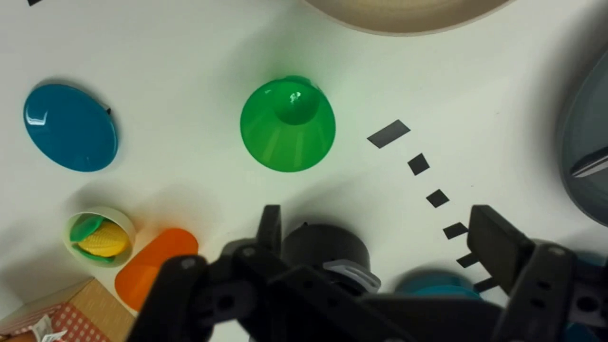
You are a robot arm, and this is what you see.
Which way, left or right, should the green cup be dragged across the image to reach the blue disc? left
Quick check: is the green cup too wide for fingers that open to 15 centimeters? Reply YES or NO. NO
